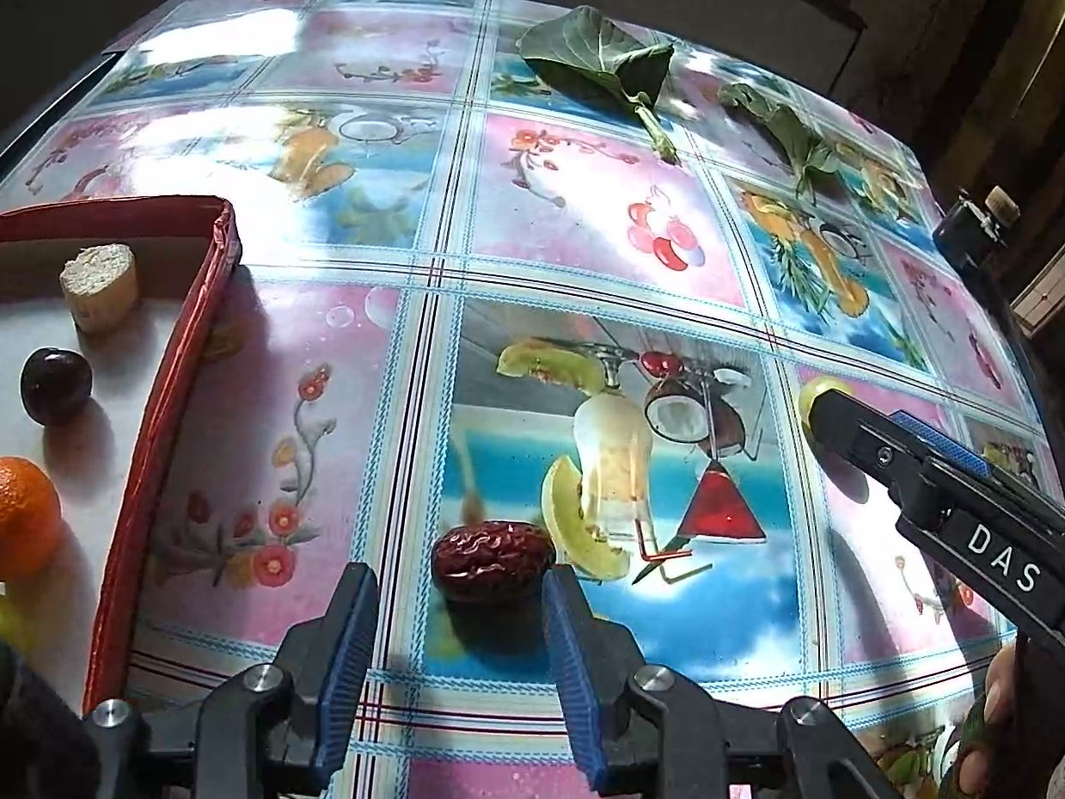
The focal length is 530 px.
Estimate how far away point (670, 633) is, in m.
0.14
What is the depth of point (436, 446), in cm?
15.5
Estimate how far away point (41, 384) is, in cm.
12.6
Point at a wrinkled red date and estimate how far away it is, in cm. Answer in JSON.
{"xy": [488, 563], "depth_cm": 12.5}
